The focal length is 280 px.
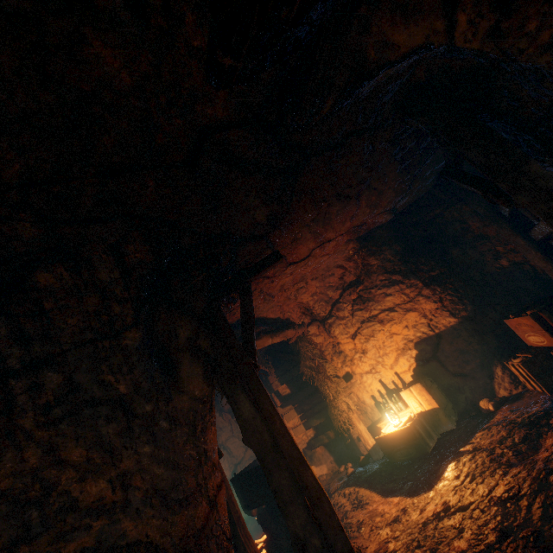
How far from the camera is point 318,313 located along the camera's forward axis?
791cm

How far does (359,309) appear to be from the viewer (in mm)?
7766

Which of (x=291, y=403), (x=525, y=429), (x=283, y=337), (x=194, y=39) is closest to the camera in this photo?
(x=194, y=39)

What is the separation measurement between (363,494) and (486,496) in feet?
9.52

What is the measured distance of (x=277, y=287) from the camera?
685cm

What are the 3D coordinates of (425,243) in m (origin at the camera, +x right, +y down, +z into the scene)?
(3.75, -0.84, 6.95)

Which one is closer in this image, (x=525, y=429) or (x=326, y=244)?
(x=525, y=429)

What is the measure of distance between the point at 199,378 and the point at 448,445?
523 centimetres

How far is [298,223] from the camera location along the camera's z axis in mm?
4551

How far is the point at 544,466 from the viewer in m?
3.18

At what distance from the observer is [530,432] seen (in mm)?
4047

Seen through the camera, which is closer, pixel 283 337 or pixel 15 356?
pixel 15 356

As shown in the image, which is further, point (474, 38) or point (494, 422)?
point (494, 422)

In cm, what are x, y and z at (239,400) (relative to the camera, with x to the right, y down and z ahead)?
(-48, 161, 360)

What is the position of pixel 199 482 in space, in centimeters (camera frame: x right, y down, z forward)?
(-89, 236, 317)

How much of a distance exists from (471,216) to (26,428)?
27.4ft

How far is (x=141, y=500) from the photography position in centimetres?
264

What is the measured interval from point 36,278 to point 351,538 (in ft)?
19.1

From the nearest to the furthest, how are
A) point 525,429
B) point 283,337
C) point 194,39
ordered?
point 194,39 < point 525,429 < point 283,337

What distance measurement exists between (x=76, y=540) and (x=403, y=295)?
6.99 meters

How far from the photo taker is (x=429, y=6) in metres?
2.02

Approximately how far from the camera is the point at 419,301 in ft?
22.4

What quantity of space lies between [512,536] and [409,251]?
5493 mm
